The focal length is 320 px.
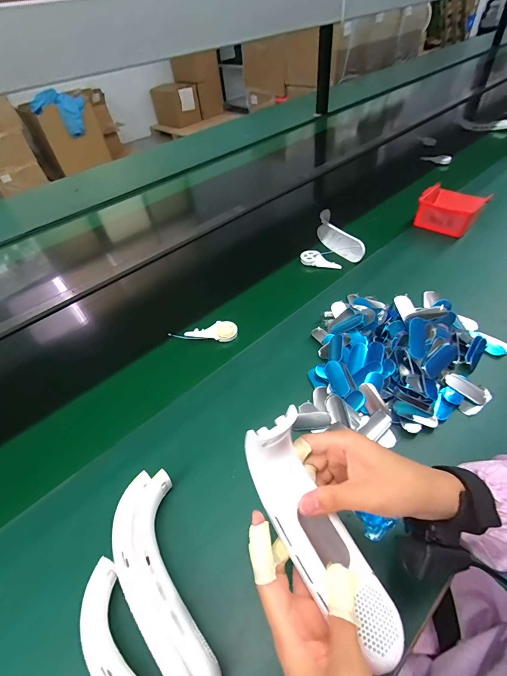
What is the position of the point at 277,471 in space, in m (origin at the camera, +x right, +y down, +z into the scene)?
(0.019, 0.107, 0.253)

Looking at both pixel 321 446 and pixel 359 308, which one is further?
pixel 359 308

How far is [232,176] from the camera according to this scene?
6.529 ft

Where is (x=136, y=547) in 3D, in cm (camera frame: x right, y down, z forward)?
(-12.2, 21.9, 33.2)

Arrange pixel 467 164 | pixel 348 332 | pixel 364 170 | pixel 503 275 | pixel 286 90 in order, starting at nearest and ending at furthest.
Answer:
pixel 348 332, pixel 503 275, pixel 467 164, pixel 364 170, pixel 286 90

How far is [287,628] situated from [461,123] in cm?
153.1

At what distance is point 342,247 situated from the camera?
0.717 metres

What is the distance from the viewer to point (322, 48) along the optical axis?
123.9cm

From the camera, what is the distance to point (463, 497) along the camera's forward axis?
0.265 meters

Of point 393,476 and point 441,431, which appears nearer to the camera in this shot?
point 393,476

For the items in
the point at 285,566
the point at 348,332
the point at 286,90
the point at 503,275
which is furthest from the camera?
the point at 286,90

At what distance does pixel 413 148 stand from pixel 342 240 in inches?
30.25

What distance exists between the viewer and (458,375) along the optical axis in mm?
460

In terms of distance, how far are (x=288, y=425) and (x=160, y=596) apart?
0.726 feet

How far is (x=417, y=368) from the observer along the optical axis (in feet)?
1.453

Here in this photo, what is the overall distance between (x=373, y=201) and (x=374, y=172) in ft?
0.637

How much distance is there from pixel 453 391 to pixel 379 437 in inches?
5.15

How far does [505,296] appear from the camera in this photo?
2.224ft

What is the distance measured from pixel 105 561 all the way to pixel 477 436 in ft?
1.601

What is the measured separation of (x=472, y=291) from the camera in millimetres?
711

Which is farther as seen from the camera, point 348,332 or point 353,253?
point 353,253

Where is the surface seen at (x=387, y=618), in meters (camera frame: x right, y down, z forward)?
(0.101, 0.211, 0.238)

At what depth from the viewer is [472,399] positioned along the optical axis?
0.443 meters
